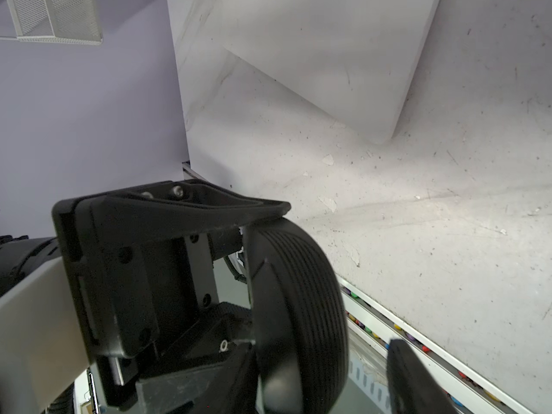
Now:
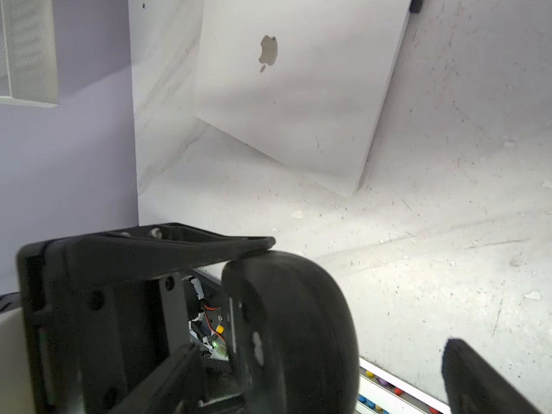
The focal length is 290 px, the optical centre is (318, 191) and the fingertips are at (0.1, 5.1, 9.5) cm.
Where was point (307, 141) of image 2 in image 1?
[337, 76]
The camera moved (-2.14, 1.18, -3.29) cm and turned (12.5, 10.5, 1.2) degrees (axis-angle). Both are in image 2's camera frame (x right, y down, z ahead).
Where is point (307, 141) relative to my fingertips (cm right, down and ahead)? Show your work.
In image 1: (337, 76)
Lens distortion: small
Without the rotation = (337, 76) rotated by (-12.5, -10.5, -1.2) degrees = (282, 144)
Shift in x = 282 − 307 = -25 px
Pixels from centre = 282 − 318 = -36 px
Depth = (focal length × move right − pixels from centre × move ahead) / shift = (290 × (-2.14) − (-36) × (-3.29)) / (-25) = (-620.6 − 118.44) / (-25) = -739.04 / (-25) = 29.6 cm
Right of the camera ≈ -1.2 cm
Down from the camera ≈ -4.8 cm
From the fingertips = (right, down, depth) − fingertips = (-1.2, -4.8, 29.6) − (0.1, 5.1, 9.5) = (-1.3, -9.9, 20.1) cm
Between the fingers? no
